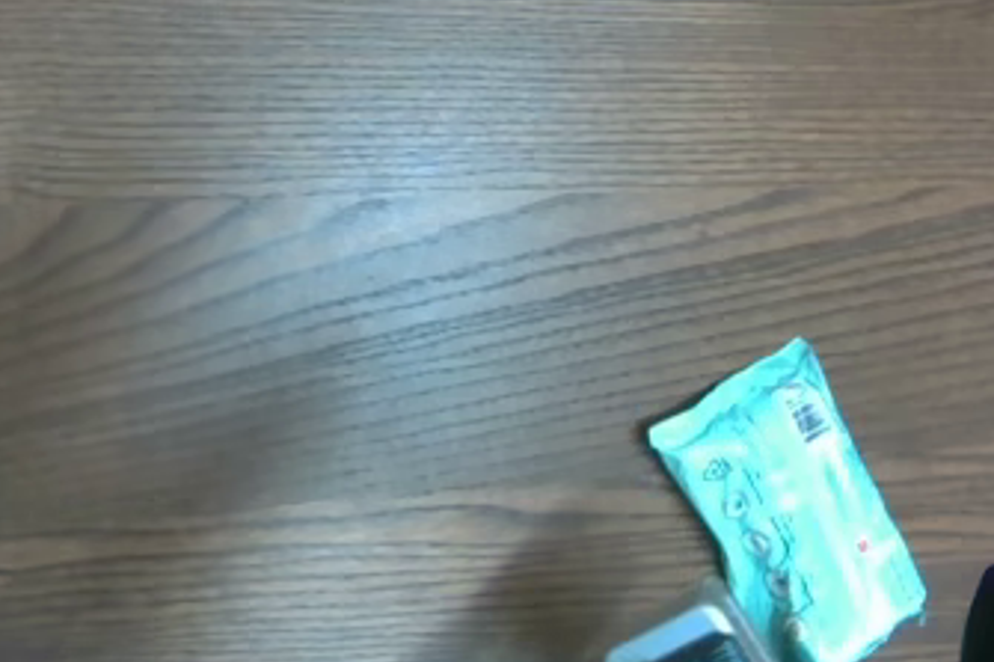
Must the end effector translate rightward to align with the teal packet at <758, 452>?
Yes

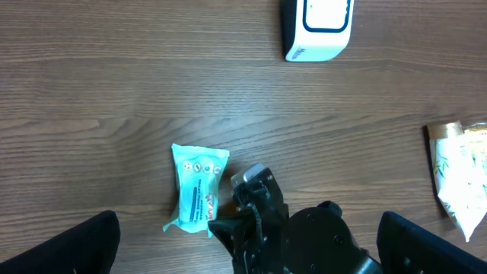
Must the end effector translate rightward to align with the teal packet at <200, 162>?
No

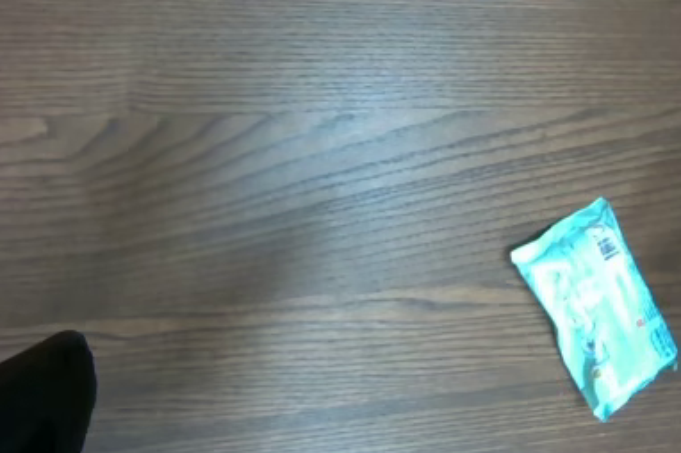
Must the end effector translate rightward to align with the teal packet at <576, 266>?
Yes

